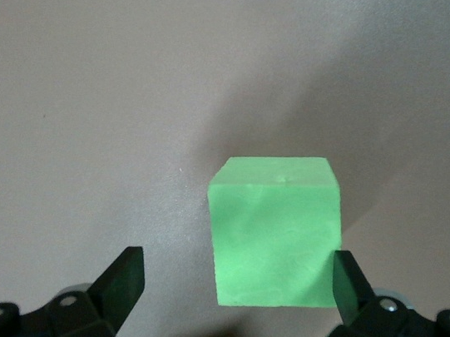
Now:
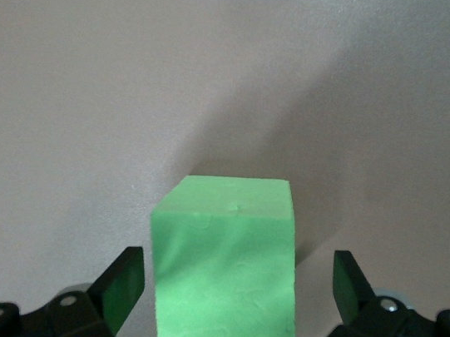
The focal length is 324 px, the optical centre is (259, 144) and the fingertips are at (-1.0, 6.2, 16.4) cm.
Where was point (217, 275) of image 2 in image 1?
[270, 241]
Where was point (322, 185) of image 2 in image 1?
[358, 160]
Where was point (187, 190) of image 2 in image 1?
[235, 168]
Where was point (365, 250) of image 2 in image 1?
[403, 221]
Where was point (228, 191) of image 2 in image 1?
[273, 168]
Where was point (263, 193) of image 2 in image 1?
[305, 168]
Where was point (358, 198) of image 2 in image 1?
[393, 172]
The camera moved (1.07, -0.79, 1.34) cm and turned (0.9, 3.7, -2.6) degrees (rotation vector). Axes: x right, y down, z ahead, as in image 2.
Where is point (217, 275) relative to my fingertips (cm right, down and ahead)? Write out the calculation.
Same point in image 1: (270, 241)
Lens distortion: small
Without the rotation = (270, 241) rotated by (-0.9, -3.7, 2.6) degrees = (245, 247)
Disparity in x = 245 - 217 = 28 px
Pixels from centre = 245 - 259 = -14 px
Depth = (focal length × move right - pixels from centre × move ahead) / disparity = (324 × 1.07 - (-14) × 1.34) / 28 = (346.68 - (-18.76)) / 28 = 365.44 / 28 = 13.1 cm
Right of the camera = (x - centre x) × depth / focal length = (217 - 259) × 13.1 / 324 = -1.7 cm
Down from the camera = (y - centre y) × depth / focal length = (275 - 144) × 13.1 / 324 = 5.3 cm
From the fingertips = (right, down, depth) - fingertips = (-1.7, 5.3, 13.1) - (-1.0, 6.2, 16.4) = (-0.7, -0.9, -3.3) cm
Would the fingertips close on that exact spot? maybe
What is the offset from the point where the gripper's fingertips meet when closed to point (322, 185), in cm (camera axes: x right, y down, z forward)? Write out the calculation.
Same point in image 1: (358, 160)
Lens distortion: small
Without the rotation = (358, 160) rotated by (-0.9, -3.7, 2.6) degrees = (335, 169)
Disparity in y = 169 - 185 = -16 px
Pixels from centre = 169 - 144 = 25 px
Depth = (focal length × move down - pixels from centre × move ahead) / disparity = (324 × (-0.79) - 25 × 1.34) / (-16) = (-255.96 - 33.5) / (-16) = -289.46 / (-16) = 18.1 cm
Right of the camera = (x - centre x) × depth / focal length = (322 - 259) × 18.1 / 324 = 3.5 cm
Down from the camera = (y - centre y) × depth / focal length = (185 - 144) × 18.1 / 324 = 2.3 cm
From the fingertips = (right, down, depth) - fingertips = (3.5, 2.3, 18.1) - (-1.0, 6.2, 16.4) = (4.5, -3.9, 1.7) cm
Would the fingertips close on that exact spot? no
